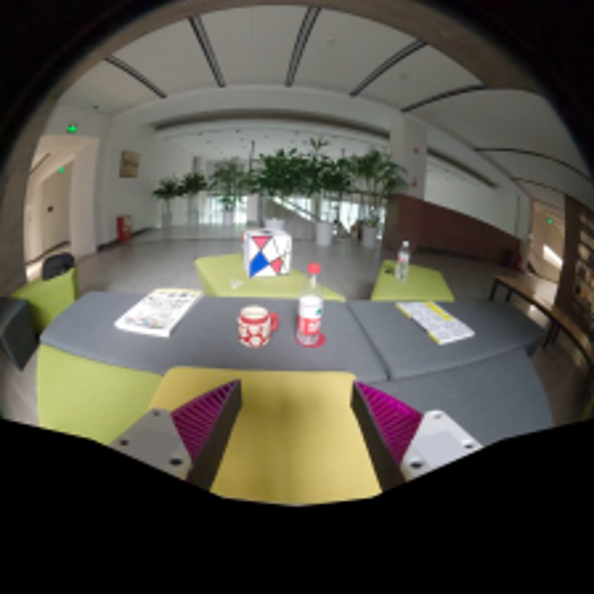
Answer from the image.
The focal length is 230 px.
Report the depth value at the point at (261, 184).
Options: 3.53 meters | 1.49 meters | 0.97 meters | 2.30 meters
3.53 meters
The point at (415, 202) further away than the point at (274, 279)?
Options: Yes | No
Yes
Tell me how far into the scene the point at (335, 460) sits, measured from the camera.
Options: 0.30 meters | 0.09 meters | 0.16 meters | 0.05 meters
0.30 meters
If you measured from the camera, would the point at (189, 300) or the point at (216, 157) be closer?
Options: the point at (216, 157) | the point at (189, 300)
the point at (189, 300)
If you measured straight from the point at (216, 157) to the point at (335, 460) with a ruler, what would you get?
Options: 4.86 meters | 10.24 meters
10.24 meters
